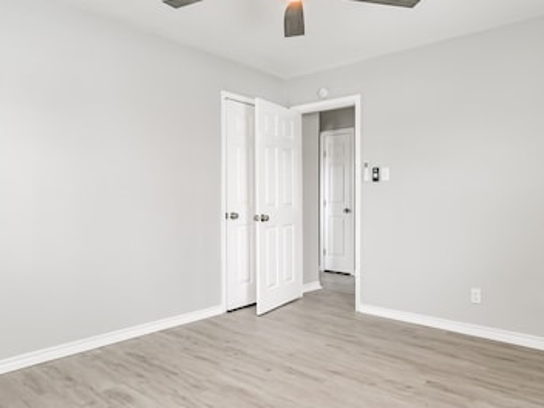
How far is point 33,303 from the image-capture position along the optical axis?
301 centimetres

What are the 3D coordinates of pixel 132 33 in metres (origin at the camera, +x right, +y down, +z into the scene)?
(-1.16, -1.44, 3.51)

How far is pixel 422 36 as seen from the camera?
11.6ft

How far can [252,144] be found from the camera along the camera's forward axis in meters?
4.56

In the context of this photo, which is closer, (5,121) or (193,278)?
(5,121)

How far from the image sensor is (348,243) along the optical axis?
6.37m

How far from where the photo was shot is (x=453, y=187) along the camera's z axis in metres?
3.56

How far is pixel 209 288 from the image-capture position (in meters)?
4.11

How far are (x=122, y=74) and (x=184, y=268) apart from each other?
1.77 metres

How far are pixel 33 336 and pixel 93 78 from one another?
1.94m

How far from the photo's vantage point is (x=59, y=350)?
313 cm

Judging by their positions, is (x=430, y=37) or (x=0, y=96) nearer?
(x=0, y=96)

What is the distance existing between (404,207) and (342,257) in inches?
106

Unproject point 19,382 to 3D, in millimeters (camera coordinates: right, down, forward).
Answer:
(-1592, 1128, 2743)

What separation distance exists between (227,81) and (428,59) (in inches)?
77.7

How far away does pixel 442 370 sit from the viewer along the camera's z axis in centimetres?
278

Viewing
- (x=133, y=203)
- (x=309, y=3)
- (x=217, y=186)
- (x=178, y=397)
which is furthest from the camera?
(x=217, y=186)

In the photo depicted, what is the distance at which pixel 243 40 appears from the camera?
3.73 m

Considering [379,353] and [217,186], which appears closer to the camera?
[379,353]

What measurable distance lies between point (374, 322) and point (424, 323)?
1.46 ft

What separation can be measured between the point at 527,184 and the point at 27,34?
385 cm

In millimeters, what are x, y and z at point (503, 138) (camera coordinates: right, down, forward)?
(1891, -537, 3278)

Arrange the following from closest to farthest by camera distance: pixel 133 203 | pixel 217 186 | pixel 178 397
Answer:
pixel 178 397 < pixel 133 203 < pixel 217 186
